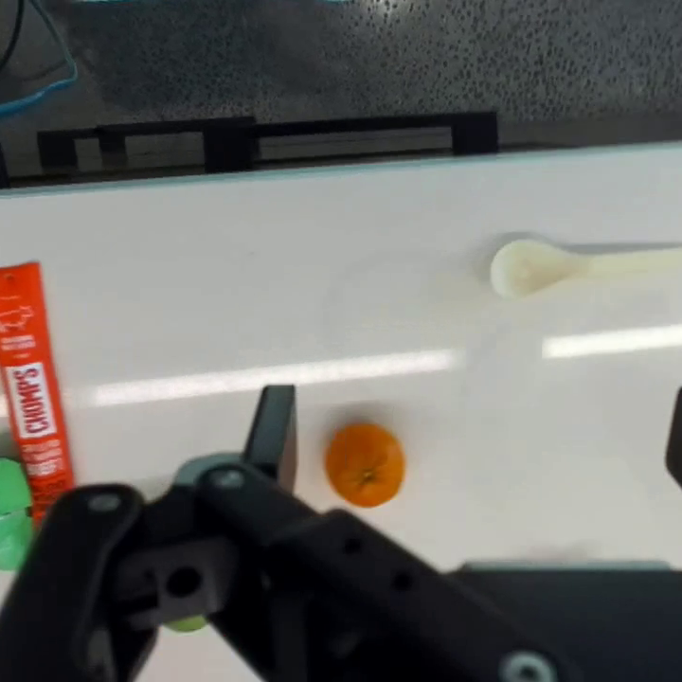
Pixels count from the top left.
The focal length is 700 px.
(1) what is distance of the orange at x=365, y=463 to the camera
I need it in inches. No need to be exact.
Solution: Roughly 17 inches
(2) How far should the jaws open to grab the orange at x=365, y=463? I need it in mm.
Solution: Roughly 53 millimeters
